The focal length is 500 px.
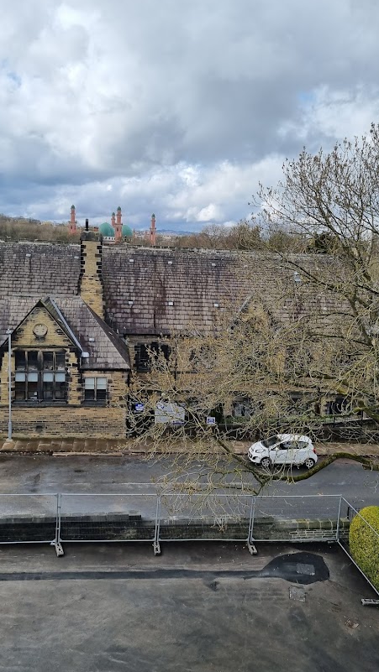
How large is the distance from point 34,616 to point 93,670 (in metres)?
2.16

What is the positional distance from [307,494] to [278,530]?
5.57 m

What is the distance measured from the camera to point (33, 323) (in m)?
22.7

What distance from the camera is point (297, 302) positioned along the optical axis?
15575mm

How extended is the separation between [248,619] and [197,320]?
17.9 meters

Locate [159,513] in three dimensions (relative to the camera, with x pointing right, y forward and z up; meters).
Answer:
(-0.87, 14.38, -5.09)

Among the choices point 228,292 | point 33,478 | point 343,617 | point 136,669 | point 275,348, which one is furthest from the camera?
point 228,292

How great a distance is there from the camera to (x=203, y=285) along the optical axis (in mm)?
29023

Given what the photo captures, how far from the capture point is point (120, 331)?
26.6 m

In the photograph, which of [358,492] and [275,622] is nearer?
[275,622]

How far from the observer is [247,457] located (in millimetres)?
22479

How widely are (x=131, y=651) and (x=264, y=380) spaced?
704 centimetres

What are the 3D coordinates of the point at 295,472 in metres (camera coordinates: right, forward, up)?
(4.60, 21.75, -5.94)

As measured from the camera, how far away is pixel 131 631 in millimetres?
10621

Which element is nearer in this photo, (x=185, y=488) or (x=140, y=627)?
(x=140, y=627)

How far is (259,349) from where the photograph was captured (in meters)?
13.3

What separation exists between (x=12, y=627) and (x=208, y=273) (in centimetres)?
2196

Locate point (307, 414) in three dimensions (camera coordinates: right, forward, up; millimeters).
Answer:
(3195, 13508, -2105)

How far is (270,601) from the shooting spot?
11.9 metres

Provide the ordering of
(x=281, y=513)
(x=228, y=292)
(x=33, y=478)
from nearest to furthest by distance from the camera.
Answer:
(x=281, y=513) < (x=33, y=478) < (x=228, y=292)

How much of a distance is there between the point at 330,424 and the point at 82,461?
42.0 feet

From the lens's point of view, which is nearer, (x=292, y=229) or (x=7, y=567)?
(x=7, y=567)

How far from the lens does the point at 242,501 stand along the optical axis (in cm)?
1659
